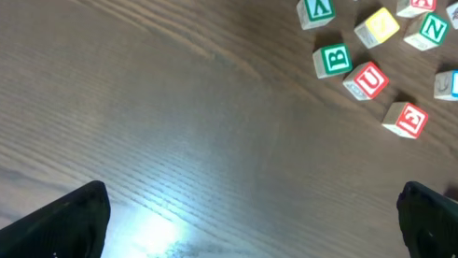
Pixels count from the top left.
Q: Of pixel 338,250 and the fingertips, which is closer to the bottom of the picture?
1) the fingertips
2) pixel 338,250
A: 2
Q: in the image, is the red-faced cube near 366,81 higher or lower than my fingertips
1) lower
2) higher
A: 2
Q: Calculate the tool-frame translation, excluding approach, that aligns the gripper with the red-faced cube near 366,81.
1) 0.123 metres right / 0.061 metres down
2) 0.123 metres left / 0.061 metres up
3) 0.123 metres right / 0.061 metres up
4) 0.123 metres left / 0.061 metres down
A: 1
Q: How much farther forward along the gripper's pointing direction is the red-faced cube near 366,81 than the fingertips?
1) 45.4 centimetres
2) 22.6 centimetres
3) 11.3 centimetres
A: 2
